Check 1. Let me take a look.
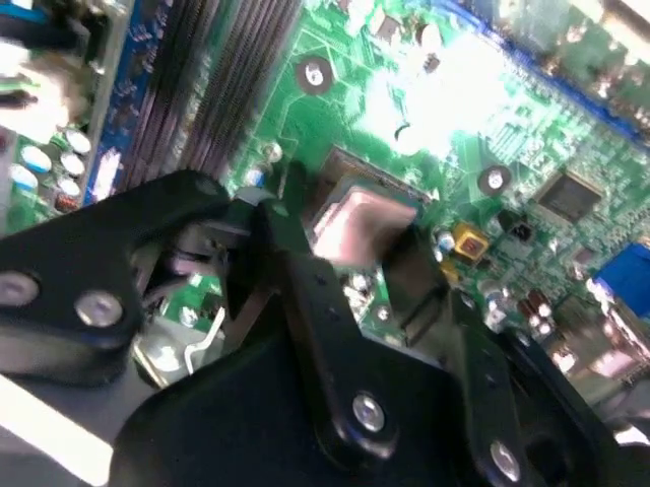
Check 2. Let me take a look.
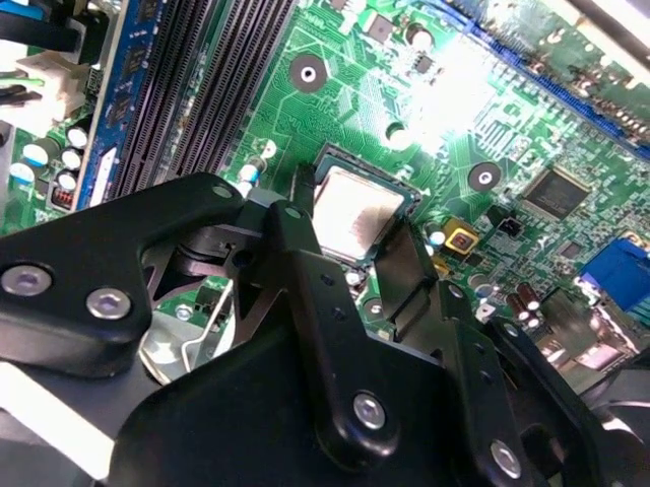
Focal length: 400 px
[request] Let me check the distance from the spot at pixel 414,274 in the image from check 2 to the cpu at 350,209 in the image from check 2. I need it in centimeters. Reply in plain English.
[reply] ~3.6 cm
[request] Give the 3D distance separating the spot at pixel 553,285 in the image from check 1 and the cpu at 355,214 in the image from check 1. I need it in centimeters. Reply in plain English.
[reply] About 10.3 cm, straight-line.
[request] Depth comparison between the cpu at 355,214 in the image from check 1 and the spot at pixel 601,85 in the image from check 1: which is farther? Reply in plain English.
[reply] The cpu at 355,214 in the image from check 1 is more distant.
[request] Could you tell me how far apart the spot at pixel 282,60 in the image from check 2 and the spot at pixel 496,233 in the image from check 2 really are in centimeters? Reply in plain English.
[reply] approx 10.8 cm
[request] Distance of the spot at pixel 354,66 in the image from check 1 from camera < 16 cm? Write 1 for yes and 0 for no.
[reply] 1
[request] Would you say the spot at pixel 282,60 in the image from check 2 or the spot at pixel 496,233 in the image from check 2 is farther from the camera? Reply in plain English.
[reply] The spot at pixel 496,233 in the image from check 2, I'd say.
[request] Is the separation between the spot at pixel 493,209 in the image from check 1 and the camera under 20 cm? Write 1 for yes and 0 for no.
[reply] 1
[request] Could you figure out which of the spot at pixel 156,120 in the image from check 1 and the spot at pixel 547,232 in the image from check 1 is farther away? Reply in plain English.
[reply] That would be the spot at pixel 547,232 in the image from check 1.
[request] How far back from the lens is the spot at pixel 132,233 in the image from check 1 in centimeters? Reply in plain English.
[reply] Looks like 8.1 cm.
